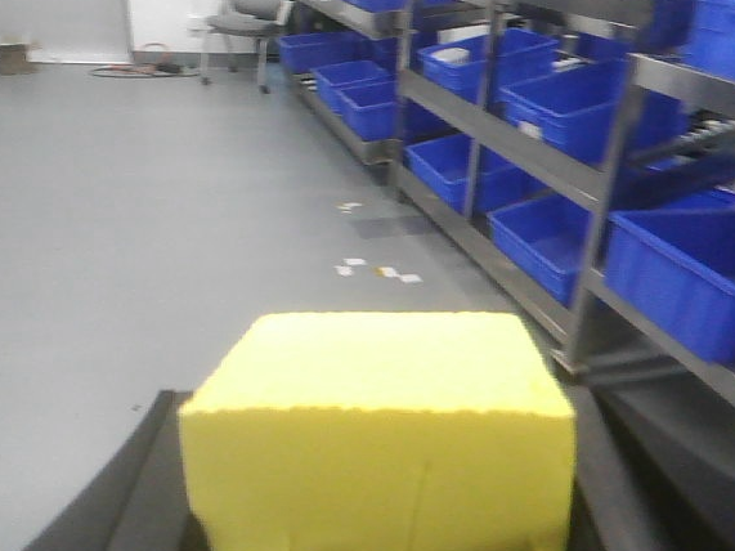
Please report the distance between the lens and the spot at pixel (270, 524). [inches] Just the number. 3.3
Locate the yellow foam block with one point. (376, 408)
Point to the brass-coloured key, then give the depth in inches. No brass-coloured key visible
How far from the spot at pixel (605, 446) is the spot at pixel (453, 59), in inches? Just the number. 94.6
